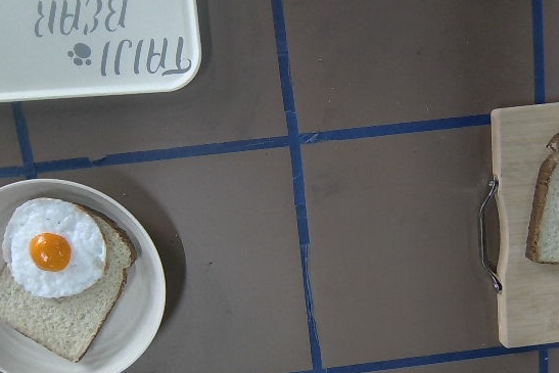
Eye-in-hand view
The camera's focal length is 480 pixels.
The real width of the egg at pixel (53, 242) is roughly 9.1 cm.
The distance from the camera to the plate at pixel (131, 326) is 46.1 cm.
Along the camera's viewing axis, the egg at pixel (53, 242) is 42.1 cm out.
